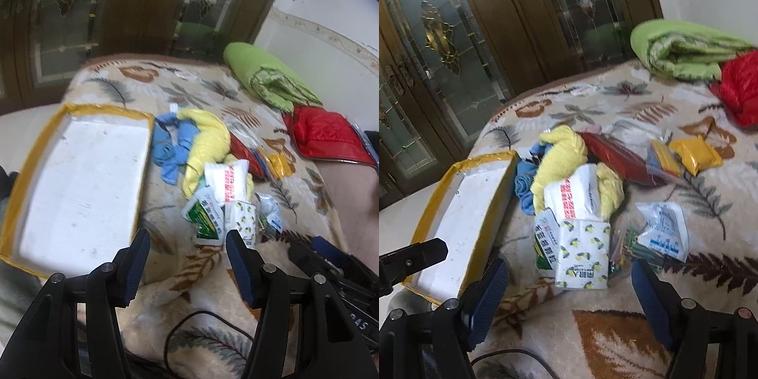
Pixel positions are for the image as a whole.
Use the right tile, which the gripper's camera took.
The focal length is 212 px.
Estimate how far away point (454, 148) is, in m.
1.334
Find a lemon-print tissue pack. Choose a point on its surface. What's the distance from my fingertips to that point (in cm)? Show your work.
Where the fingertips would meet: at (571, 263), depth ≈ 12.9 cm
Lemon-print tissue pack: at (584, 255), depth ≈ 20.7 cm
Ahead = object depth − fingertip depth = 20.7 − 12.9 = 7.8 cm
Right of the fingertips ≈ 1.3 cm
Down from the fingertips ≈ 1.3 cm
Distance = √(ahead² + right² + down²) = √(7.8² + 1.3² + 1.3²) = 8.0 cm
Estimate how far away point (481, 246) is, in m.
0.266
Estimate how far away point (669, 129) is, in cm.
36.5
